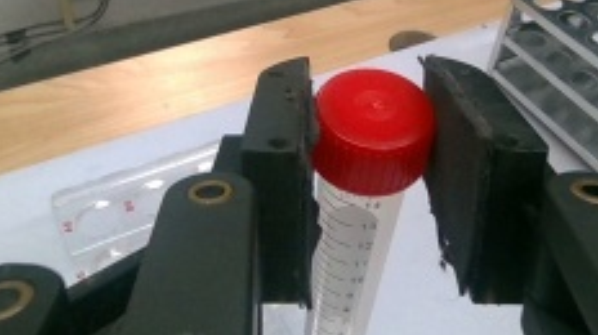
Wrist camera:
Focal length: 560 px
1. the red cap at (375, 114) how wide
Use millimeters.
20 millimeters.
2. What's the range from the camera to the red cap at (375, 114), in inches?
4.0 inches.
